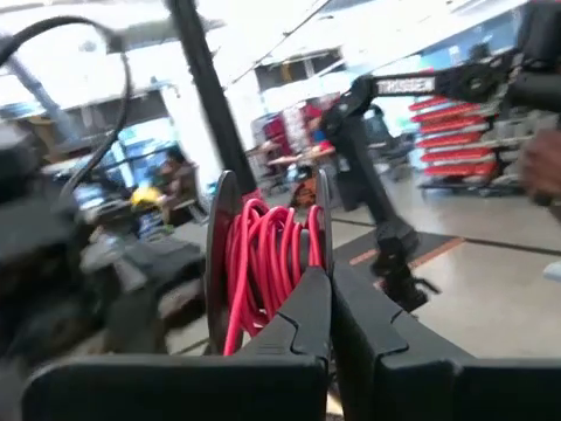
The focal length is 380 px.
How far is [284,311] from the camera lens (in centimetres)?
7.2

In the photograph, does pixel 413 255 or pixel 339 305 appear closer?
pixel 339 305

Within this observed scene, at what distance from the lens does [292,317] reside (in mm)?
70

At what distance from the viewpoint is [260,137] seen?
19.362 feet

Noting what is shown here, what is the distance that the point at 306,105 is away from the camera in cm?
577.9

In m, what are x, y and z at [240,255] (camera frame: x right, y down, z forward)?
(-0.013, 0.015, 0.126)

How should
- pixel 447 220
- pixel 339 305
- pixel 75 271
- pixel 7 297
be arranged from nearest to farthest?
pixel 339 305
pixel 7 297
pixel 75 271
pixel 447 220

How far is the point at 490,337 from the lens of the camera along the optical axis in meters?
1.739

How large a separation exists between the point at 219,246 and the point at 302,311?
5.8 cm

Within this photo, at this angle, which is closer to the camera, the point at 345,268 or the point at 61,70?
the point at 345,268

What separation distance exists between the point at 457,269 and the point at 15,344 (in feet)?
8.779

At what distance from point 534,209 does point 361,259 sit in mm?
1469

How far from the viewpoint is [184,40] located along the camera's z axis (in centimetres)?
54.3

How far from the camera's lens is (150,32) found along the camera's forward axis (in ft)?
15.512

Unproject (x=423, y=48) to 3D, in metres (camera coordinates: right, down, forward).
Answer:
(1.794, -2.025, 4.664)

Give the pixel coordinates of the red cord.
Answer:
(269, 263)

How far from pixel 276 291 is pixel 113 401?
0.313ft

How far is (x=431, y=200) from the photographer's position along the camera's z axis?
13.878 feet
